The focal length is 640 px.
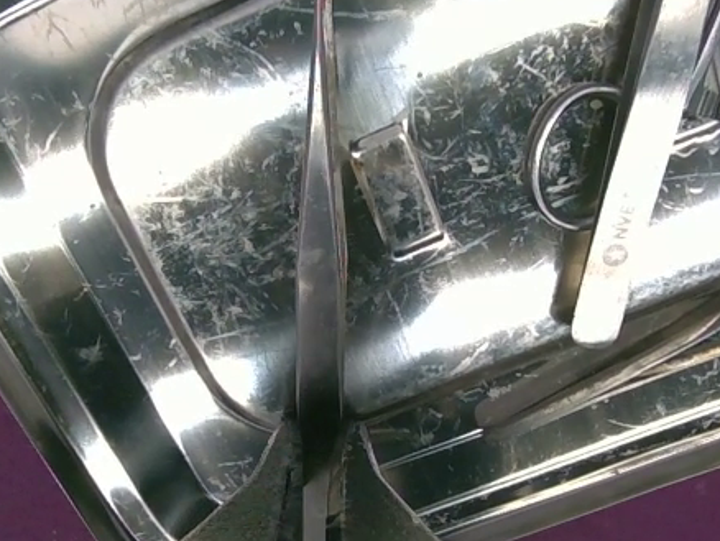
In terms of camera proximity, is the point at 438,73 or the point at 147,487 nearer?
the point at 438,73

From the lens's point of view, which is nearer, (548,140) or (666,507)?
(548,140)

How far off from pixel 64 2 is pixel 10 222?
0.149ft

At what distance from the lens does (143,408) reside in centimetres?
14.6

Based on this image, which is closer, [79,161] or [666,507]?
[79,161]

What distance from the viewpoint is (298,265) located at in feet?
0.407

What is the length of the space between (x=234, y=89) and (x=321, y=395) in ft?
0.208

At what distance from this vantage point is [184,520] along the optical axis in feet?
0.505

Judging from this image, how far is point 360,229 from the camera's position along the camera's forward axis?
13.6cm

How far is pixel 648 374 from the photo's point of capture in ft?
0.470

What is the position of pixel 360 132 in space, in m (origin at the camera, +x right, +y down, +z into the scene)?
(0.000, -0.027, 0.131)

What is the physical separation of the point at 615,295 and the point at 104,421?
119 millimetres

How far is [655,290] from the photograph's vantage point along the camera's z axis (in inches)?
5.45

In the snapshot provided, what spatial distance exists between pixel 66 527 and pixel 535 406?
119 millimetres

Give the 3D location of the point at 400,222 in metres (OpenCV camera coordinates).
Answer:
(0.008, -0.010, 0.135)

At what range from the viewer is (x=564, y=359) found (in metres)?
0.143

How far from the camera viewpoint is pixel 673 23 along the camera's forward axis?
0.408ft
